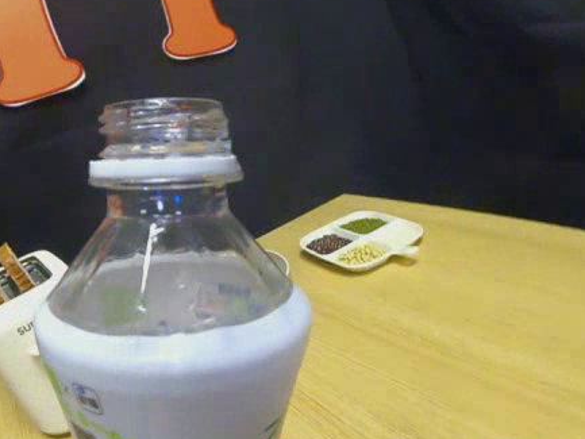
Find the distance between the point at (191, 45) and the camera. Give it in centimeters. 72.0 cm
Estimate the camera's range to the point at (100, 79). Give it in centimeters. 61.7 cm
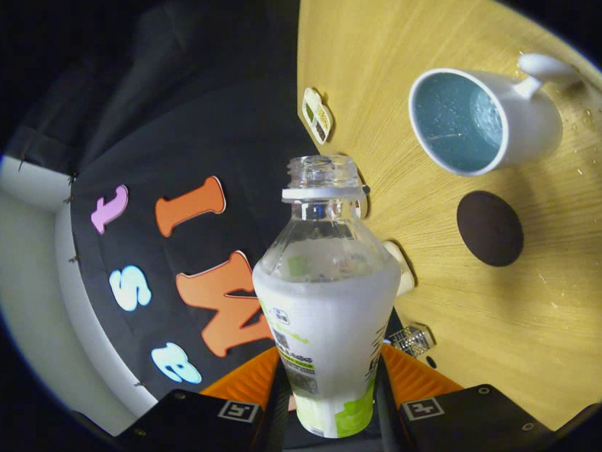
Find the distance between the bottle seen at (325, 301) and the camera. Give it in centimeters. 7.0 cm
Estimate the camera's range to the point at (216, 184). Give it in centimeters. 80.7 cm
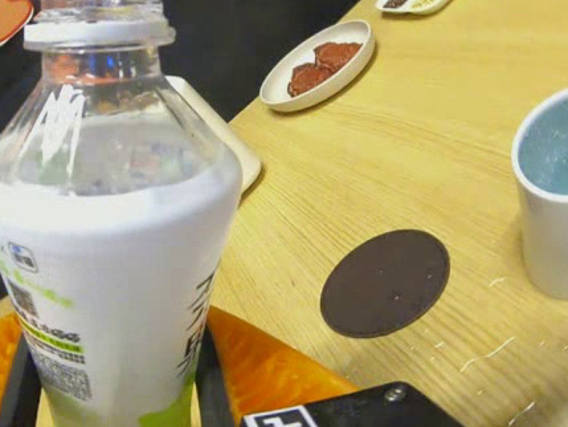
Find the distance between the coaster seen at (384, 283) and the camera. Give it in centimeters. 28.3 cm
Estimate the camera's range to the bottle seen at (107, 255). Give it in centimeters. 7.1 cm
